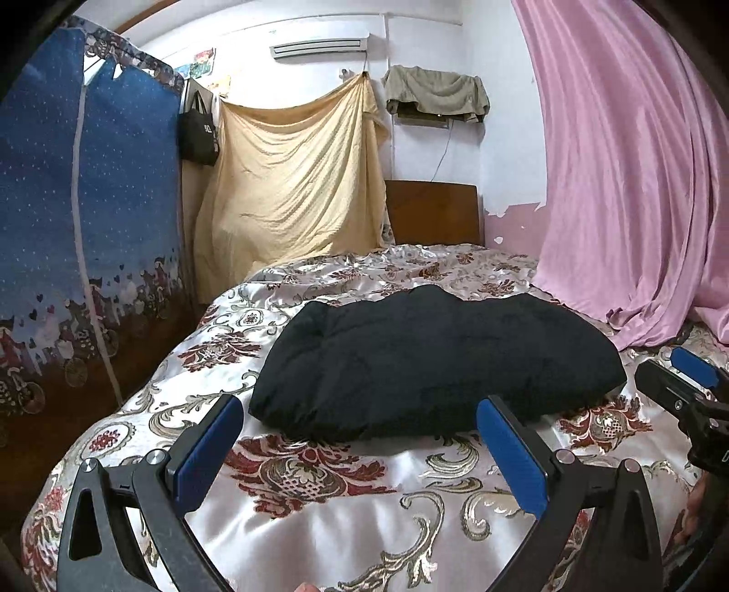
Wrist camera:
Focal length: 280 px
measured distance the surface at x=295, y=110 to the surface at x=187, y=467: 2123 mm.
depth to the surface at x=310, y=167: 1537 mm.
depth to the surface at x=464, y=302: 436 mm.
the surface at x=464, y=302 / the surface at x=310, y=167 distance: 1499 mm.
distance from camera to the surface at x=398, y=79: 1478 mm.
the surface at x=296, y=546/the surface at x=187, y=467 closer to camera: The surface at x=187, y=467.
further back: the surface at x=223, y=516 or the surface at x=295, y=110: The surface at x=295, y=110.
